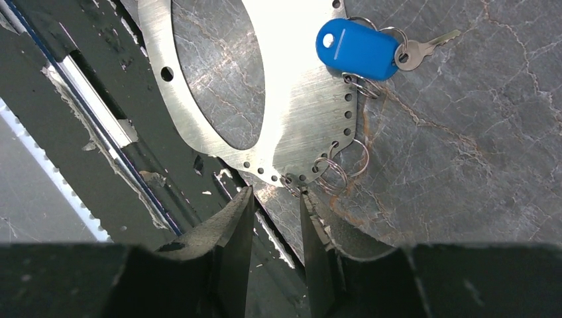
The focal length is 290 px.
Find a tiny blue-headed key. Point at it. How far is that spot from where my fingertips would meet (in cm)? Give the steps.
Where the fingertips would meet: pixel (276, 192), depth ≈ 15.0 cm
Tiny blue-headed key: pixel (356, 50), depth ≈ 13.7 cm
Ahead = object depth - fingertip depth = 13.7 - 15.0 = -1.3 cm
Right of the fingertips ≈ 3.8 cm
Down from the fingertips ≈ -6.9 cm
Total distance = √(ahead² + right² + down²) = √((-1.3)² + 3.8² + (-6.9)²) = 8.0 cm
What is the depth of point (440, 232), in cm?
16.7
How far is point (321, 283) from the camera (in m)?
0.080
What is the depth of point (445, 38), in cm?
14.0
